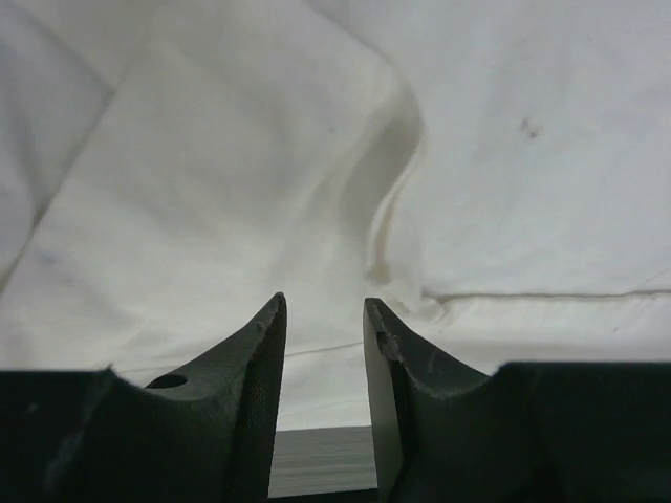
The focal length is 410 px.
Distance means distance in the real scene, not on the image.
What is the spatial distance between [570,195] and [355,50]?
0.510ft

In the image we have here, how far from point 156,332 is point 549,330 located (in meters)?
0.259

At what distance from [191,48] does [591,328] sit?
32.3cm

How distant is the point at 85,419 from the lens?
3.1cm

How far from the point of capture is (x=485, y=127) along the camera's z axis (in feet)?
0.651

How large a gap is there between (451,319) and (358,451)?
12.0 cm

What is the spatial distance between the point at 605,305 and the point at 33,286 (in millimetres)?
350

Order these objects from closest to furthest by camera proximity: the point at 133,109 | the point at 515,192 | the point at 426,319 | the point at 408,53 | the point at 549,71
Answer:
1. the point at 133,109
2. the point at 408,53
3. the point at 549,71
4. the point at 515,192
5. the point at 426,319

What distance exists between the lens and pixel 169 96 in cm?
15.0

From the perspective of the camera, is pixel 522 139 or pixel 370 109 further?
pixel 522 139

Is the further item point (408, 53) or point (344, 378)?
point (344, 378)

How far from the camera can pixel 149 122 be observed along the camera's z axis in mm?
152

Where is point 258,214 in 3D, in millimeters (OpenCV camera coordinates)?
(-35, -18, 183)

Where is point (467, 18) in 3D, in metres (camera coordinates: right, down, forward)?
(0.055, -0.099, 0.171)

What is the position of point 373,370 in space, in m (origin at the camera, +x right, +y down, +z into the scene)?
(0.010, 0.030, 0.107)

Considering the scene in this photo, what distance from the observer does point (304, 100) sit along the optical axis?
0.166 m

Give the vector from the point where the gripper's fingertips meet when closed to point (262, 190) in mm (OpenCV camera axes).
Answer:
(-29, -46, 29)

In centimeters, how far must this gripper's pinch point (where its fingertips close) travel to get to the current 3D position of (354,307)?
7.9

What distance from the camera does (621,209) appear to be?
25.7cm

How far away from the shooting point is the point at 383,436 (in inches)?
3.59

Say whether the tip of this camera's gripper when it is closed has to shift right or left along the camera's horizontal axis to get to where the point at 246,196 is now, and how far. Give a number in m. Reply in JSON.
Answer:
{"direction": "left", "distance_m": 0.035}

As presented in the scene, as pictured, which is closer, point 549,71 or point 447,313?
point 549,71

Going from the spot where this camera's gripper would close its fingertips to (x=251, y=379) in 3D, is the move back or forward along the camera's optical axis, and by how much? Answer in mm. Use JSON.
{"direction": "back", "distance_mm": 72}

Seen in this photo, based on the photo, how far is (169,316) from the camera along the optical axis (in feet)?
0.632

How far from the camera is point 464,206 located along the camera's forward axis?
0.217 m

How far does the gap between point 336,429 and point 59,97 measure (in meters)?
0.234

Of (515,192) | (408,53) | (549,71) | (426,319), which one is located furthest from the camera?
(426,319)
